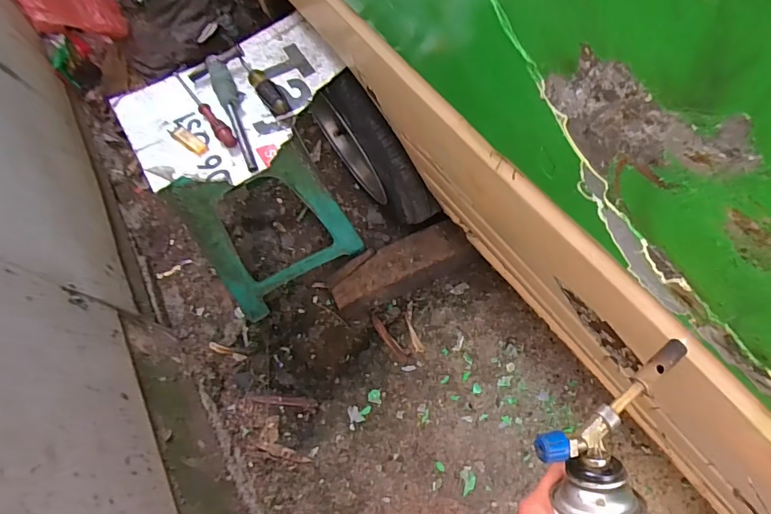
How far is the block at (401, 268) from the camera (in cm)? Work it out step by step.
Edge pixels: (333, 298), (465, 235)
Physical size across the line of sight ≈ 35.7 cm
Apparent size = √((465 - 333)² + (298 - 235)²) = 146 px
Focal length ≈ 460 px
Depth = focal length × physical size / apparent size = 460 × 35.7 / 146 = 112.5 cm
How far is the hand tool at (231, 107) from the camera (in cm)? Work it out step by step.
Edge pixels: (209, 56), (258, 169)
Physical size across the line of sight ≈ 20.9 cm
Apparent size = √((258 - 209)² + (169 - 56)²) = 123 px
Depth = focal length × physical size / apparent size = 460 × 20.9 / 123 = 78.2 cm
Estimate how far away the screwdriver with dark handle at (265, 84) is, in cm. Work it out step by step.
Edge pixels: (240, 57), (286, 114)
Physical size across the line of sight ≈ 12.9 cm
Apparent size = √((286 - 240)² + (114 - 57)²) = 73 px
Depth = focal length × physical size / apparent size = 460 × 12.9 / 73 = 81.3 cm
